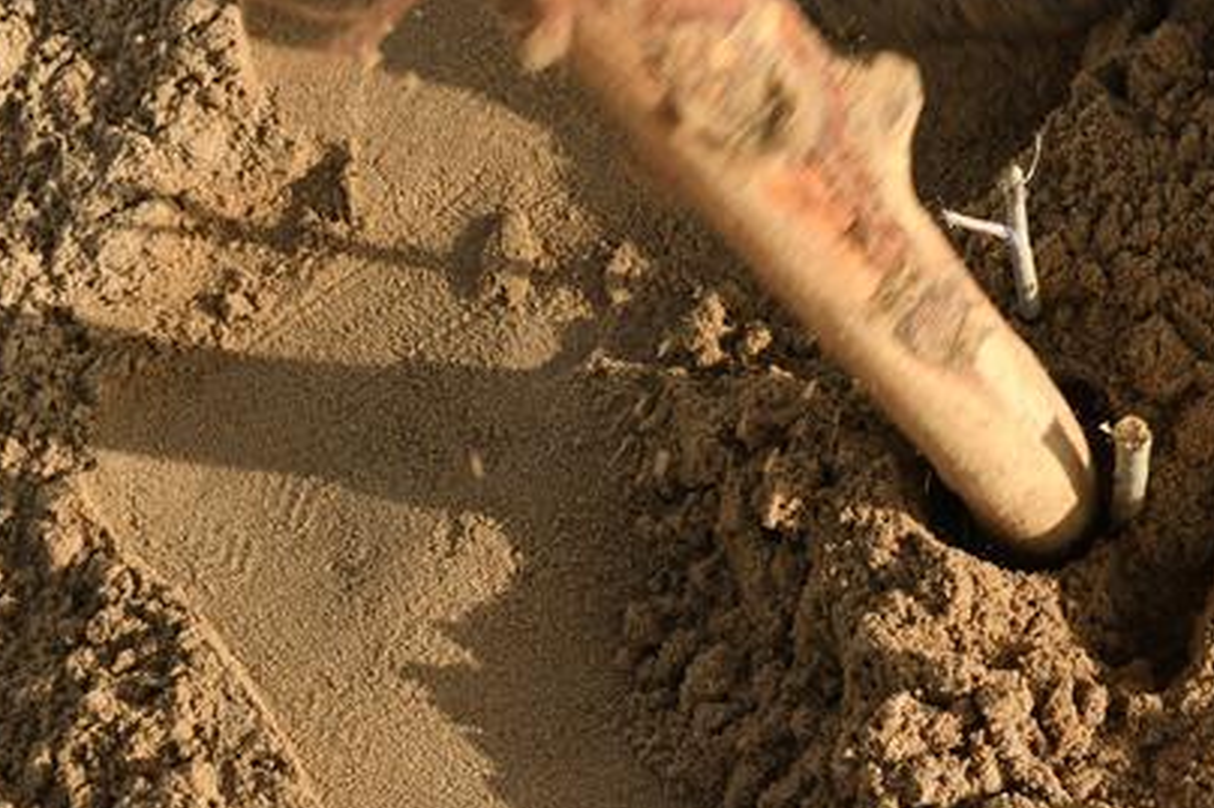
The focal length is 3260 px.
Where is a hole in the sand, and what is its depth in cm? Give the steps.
Location: (1125, 560)
Endpoints: (918, 482), (1212, 581)
Span in the image = √((1212 - 918)² + (581 - 482)²) = 310 px
Physical span ≈ 8.9 cm
Distance from the camera = focal length × physical span / span in the image = 3260 × 8.9 / 310 = 93.6 cm
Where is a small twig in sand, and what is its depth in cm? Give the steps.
Location: (1014, 235)
Endpoints: (1005, 169), (1026, 319)
Span in the image = √((1026 - 1005)² + (319 - 169)²) = 151 px
Physical span ≈ 4.3 cm
Distance from the camera = focal length × physical span / span in the image = 3260 × 4.3 / 151 = 92.8 cm
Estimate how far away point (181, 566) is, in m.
0.97
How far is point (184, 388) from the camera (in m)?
1.00
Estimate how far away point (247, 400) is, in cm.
99.9
